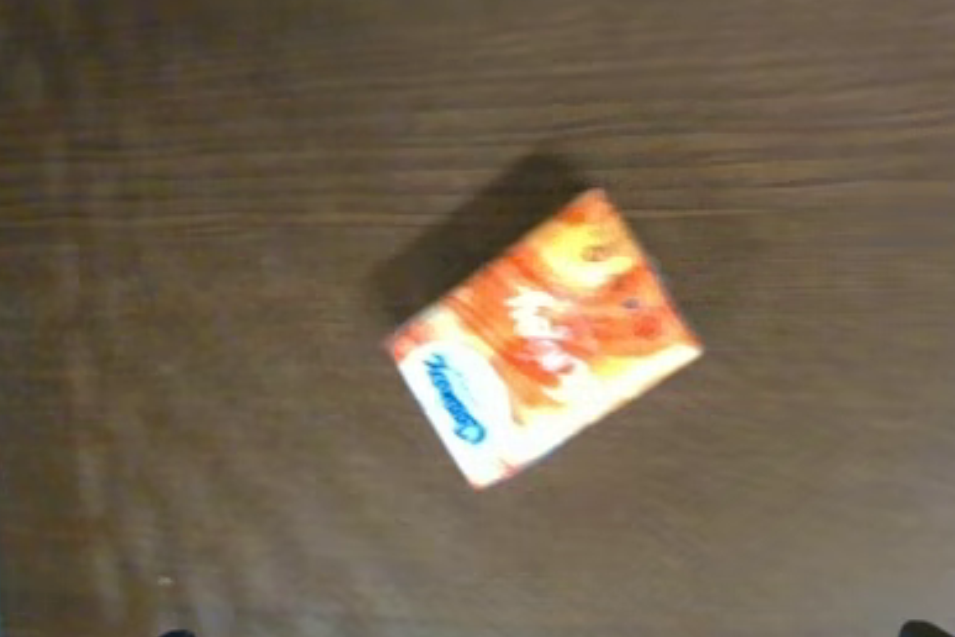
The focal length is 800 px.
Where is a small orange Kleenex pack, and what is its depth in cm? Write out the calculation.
Position in the image: (556, 334)
Opposite edges: (426, 411), (653, 267)
Apparent size = √((653 - 426)² + (411 - 267)²) = 269 px
Real size ≈ 7.4 cm
Depth = focal length · real size / apparent size = 800 · 7.4 / 269 = 22.0 cm
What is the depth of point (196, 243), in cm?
27.2
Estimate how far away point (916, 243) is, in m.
0.218
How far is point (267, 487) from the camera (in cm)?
27.5
